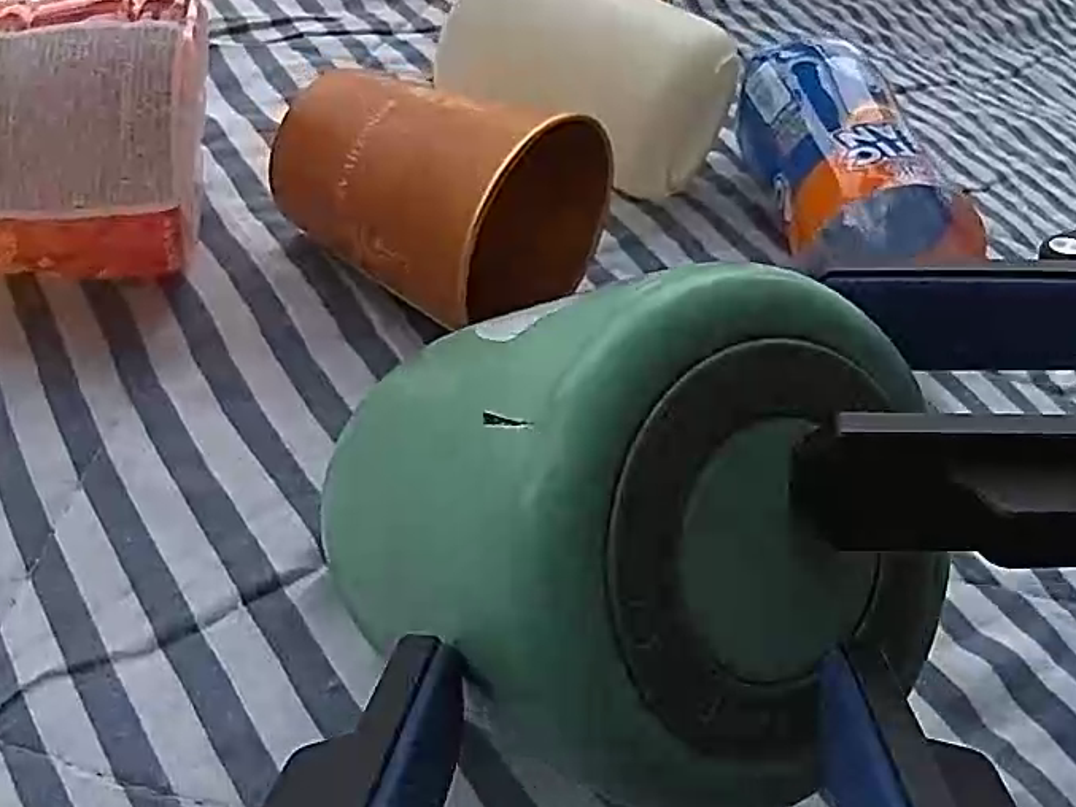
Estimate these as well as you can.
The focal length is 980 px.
Operator: From this photo, how wide is the orange cup @ [463, 205]?
Robot: ~5.8 cm
Operator: So how far away from us is the orange cup @ [463, 205] in this picture?
Robot: ~23.5 cm
Operator: how far the striped bedspread @ [13, 579] from the orange cup @ [463, 205]
Robot: ~14.1 cm
Operator: How long is the orange cup @ [463, 205]?
Robot: ~10.2 cm
